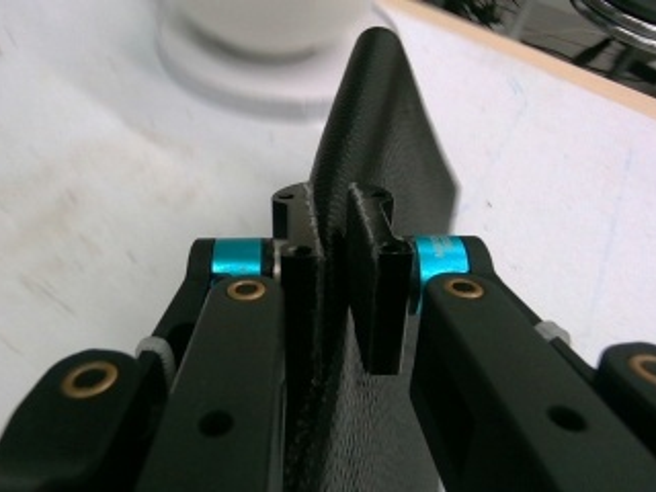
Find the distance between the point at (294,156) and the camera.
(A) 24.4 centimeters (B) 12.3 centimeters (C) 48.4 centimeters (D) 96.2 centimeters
A
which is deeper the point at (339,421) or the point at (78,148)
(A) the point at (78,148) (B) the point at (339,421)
A
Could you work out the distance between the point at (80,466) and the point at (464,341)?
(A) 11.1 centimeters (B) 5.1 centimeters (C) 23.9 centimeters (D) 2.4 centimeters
B
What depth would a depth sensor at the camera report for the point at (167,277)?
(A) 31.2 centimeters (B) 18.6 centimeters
B
